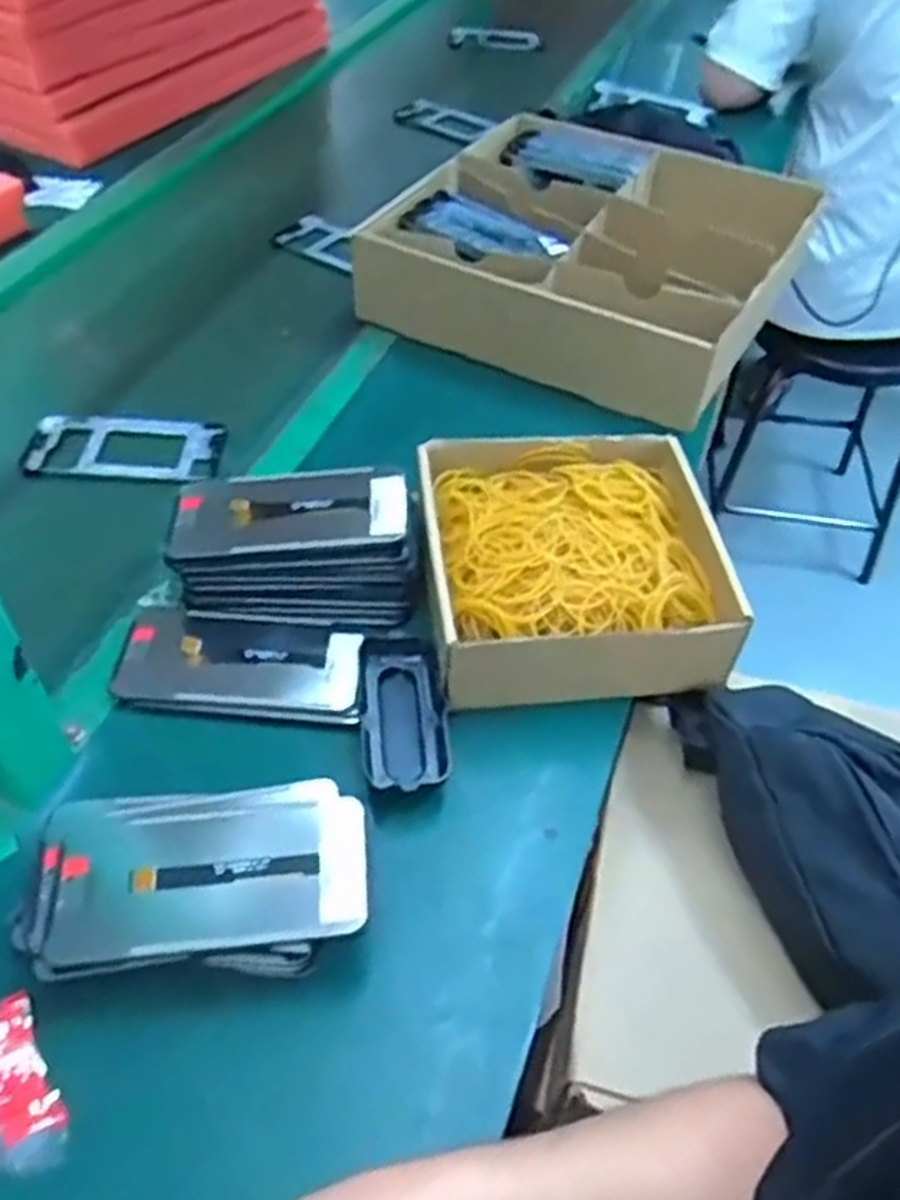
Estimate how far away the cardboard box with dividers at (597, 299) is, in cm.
91.4
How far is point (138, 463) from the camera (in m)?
0.776
